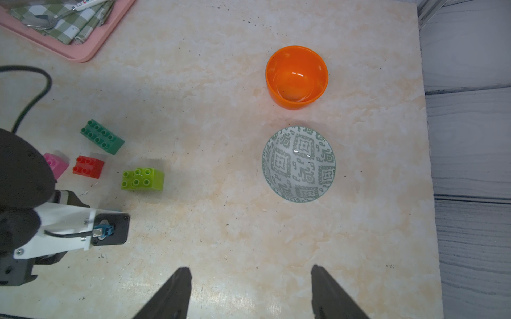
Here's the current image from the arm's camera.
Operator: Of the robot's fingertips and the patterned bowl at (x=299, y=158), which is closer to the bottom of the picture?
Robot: The robot's fingertips are nearer the bottom of the picture than the patterned bowl at (x=299, y=158).
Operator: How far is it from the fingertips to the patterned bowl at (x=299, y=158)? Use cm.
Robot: The patterned bowl at (x=299, y=158) is 24.6 cm away.
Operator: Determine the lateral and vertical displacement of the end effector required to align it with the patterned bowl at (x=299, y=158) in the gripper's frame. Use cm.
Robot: It's 8.0 cm right and 3.9 cm down.
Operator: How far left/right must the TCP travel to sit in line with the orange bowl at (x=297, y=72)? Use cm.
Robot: Just about 8.2 cm right.
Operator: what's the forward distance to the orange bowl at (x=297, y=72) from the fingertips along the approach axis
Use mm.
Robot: About 321 mm.
